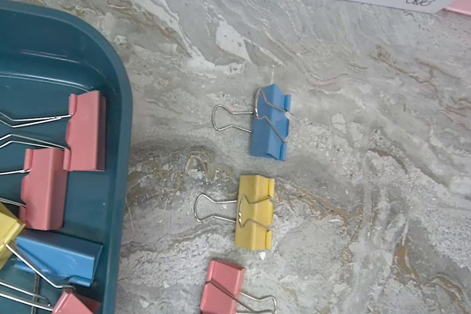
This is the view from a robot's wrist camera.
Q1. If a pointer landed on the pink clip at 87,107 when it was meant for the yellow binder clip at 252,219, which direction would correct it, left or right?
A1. Right

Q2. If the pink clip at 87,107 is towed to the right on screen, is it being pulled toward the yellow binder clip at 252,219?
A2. Yes

